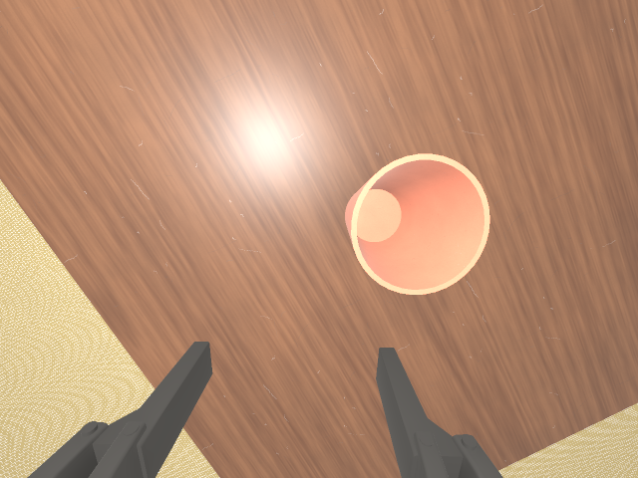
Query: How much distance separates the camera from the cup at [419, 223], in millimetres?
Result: 196 mm or so.
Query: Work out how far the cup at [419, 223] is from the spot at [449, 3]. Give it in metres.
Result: 0.180 m or so.
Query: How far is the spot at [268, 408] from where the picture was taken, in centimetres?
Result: Roughly 25.2 cm.
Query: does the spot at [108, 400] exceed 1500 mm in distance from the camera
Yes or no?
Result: No
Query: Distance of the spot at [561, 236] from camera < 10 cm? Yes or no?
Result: No
